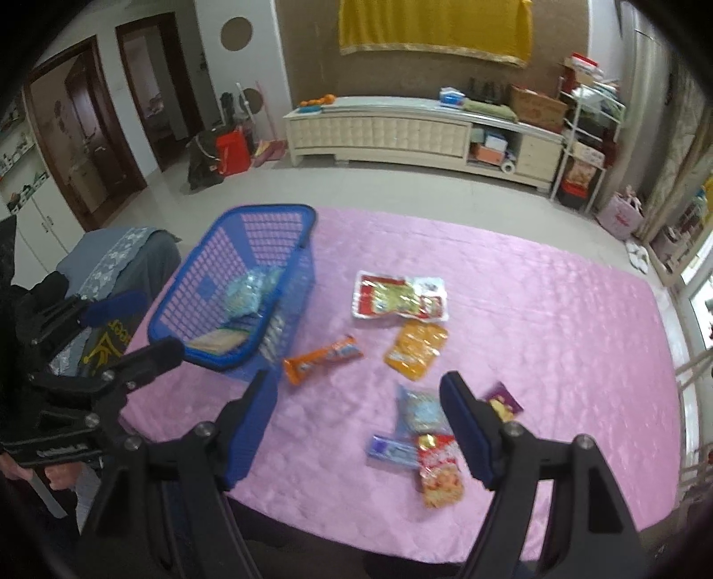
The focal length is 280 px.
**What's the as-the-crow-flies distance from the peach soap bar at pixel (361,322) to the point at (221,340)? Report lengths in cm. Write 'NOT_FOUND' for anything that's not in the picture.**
NOT_FOUND

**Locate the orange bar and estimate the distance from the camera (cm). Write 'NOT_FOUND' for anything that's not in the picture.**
(323,359), 34.7 cm

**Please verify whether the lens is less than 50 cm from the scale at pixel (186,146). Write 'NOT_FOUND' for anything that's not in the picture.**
NOT_FOUND

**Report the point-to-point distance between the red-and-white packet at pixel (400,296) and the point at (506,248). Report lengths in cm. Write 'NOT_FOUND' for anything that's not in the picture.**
24.9

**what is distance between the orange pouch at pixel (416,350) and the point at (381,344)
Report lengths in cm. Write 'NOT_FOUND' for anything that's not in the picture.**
4.9

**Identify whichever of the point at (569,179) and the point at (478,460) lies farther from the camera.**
point at (569,179)

